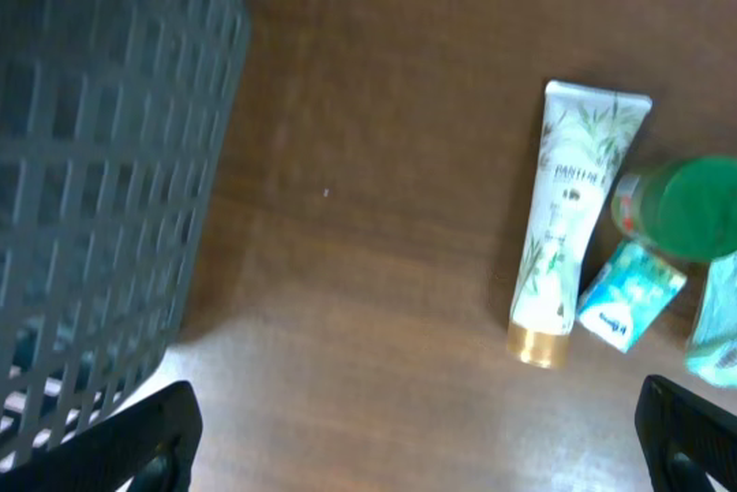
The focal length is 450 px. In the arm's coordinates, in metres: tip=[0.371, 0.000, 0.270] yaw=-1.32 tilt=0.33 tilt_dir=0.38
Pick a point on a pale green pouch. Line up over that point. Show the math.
Pale green pouch: at (730, 340)
Spot straight below the gripper: (435, 243)
Gap right in the picture ≈ 0.227 m
Gap up in the picture ≈ -0.066 m
Picture right, in the arm's axes = (cos(yaw), sin(yaw)) = (cos(-1.32), sin(-1.32)) = (0.248, -0.969)
Picture up, in the arm's axes = (-sin(yaw), cos(yaw)) = (0.969, 0.248)
Move = gap right × picture right + gap up × picture up = 0.227 × (0.248, -0.969) + (-0.066) × (0.969, 0.248) = (-0.008, -0.236) m
Goal = tip + move = (0.371, 0.000) + (-0.008, -0.236) = (0.363, -0.236) m
Length of the move = √((-0.008)² + (-0.236)²) = 0.236 m
Already lined up (within 0.02 m)? 0.236 ≥ 0.02, so no
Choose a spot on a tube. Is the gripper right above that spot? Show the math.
Tube: at (594, 116)
Spot straight below the gripper: (435, 243)
Gap right in the picture ≈ 0.117 m
Gap up in the picture ≈ 0.100 m
Picture right, in the arm's axes = (cos(yaw), sin(yaw)) = (cos(-1.32), sin(-1.32)) = (0.248, -0.969)
Picture up, in the arm's axes = (-sin(yaw), cos(yaw)) = (0.969, 0.248)
Move = gap right × picture right + gap up × picture up = 0.117 × (0.248, -0.969) + 0.100 × (0.969, 0.248) = (0.126, -0.089) m
Goal = tip + move = (0.371, 0.000) + (0.126, -0.089) = (0.497, -0.089) m
Length of the move = √(0.126² + (-0.089)²) = 0.154 m
Lined up (within 0.02 m)? 0.154 ≥ 0.02, so no
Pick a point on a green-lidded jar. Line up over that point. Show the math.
Green-lidded jar: at (688, 205)
Spot straight below the gripper: (435, 243)
Gap right in the picture ≈ 0.159 m
Gap up in the picture ≈ 0.038 m
Picture right, in the arm's axes = (cos(yaw), sin(yaw)) = (cos(-1.32), sin(-1.32)) = (0.248, -0.969)
Picture up, in the arm's axes = (-sin(yaw), cos(yaw)) = (0.969, 0.248)
Move = gap right × picture right + gap up × picture up = 0.159 × (0.248, -0.969) + 0.038 × (0.969, 0.248) = (0.076, -0.145) m
Goal = tip + move = (0.371, 0.000) + (0.076, -0.145) = (0.447, -0.145) m
Length of the move = √(0.076² + (-0.145)²) = 0.164 m
Already lined up (within 0.02 m)? 0.164 ≥ 0.02, so no
